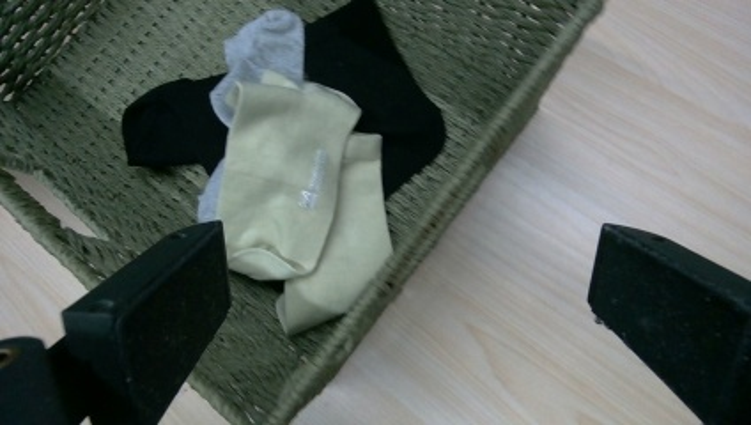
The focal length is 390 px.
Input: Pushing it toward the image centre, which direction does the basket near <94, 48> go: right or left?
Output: right
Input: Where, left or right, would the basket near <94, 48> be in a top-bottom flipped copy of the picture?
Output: left
